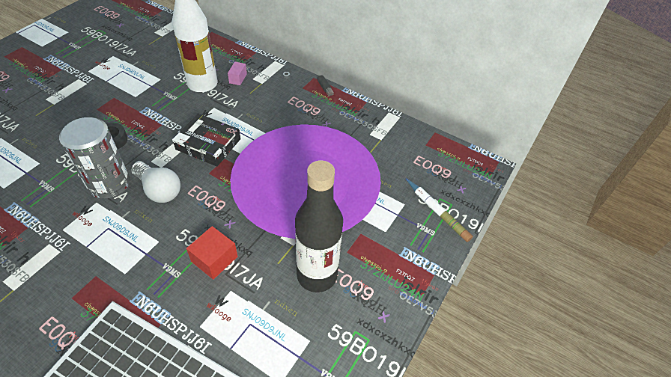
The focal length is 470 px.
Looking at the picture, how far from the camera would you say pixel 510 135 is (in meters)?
1.16

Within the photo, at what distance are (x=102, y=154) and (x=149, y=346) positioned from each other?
287mm

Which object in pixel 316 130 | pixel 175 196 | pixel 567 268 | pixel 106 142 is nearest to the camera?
pixel 106 142

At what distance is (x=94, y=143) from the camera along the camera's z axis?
26.59 inches

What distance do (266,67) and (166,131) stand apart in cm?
25.6

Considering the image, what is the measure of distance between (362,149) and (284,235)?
223 mm

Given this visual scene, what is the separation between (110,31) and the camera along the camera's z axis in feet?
3.44

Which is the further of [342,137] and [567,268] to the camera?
[567,268]

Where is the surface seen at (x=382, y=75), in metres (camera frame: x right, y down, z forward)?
(0.124, -0.299, 1.258)

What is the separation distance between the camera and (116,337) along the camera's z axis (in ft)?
1.99

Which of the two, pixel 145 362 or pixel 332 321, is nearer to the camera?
pixel 145 362

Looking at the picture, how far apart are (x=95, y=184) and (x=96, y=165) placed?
0.140ft

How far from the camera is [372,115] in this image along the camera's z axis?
3.008 feet

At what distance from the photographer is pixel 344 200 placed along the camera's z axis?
2.553 feet

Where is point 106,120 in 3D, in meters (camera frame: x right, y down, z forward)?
(-0.422, -0.126, 0.874)

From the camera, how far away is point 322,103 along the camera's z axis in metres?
0.93

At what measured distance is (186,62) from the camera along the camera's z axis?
34.78 inches

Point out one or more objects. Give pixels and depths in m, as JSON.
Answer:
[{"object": "block", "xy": [237, 73], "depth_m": 0.937}, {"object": "plug", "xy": [325, 85], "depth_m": 0.945}, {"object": "marker", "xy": [441, 212], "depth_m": 0.762}]
